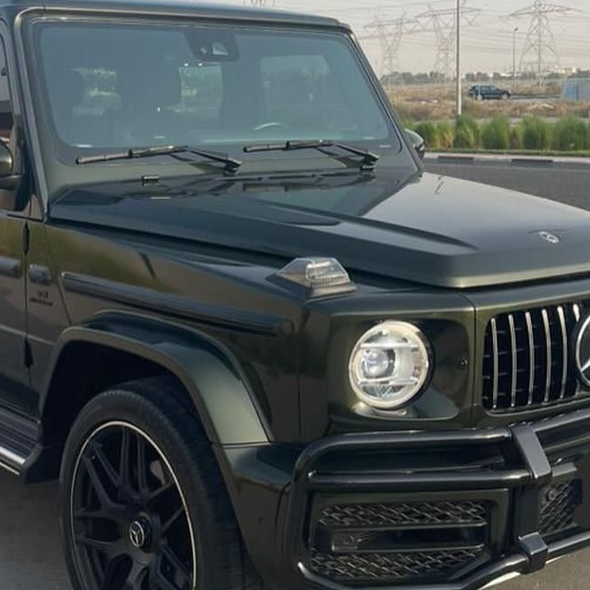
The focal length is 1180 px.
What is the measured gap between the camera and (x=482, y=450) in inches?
120

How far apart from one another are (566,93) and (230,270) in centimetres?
7259

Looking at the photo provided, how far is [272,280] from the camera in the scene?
3.11 meters

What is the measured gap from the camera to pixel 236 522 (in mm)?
3109

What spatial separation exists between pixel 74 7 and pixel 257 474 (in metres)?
2.05

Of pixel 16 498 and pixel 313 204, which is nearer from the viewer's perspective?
pixel 313 204

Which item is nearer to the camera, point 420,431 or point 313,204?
point 420,431

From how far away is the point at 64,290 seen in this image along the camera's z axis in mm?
3767

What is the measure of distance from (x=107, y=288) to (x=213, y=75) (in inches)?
48.1

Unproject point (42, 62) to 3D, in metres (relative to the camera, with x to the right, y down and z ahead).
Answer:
(-0.87, -0.80, 4.06)

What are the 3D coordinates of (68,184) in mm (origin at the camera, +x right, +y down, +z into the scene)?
(-752, -366, 3894)

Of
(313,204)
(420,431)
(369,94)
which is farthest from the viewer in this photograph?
(369,94)

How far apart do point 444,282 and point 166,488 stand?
0.96 meters

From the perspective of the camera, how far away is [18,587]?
4164 mm

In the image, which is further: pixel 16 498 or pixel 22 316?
pixel 16 498

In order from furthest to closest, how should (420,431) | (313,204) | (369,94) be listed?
(369,94) > (313,204) > (420,431)

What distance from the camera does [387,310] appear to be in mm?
3008

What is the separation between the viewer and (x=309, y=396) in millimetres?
2997

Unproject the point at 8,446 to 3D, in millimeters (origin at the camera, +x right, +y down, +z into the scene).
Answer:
(-982, 520, 3992)

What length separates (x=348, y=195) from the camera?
12.9ft

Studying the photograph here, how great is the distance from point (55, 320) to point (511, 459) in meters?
1.59

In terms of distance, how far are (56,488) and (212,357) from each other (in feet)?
7.68

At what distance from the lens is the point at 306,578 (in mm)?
2936
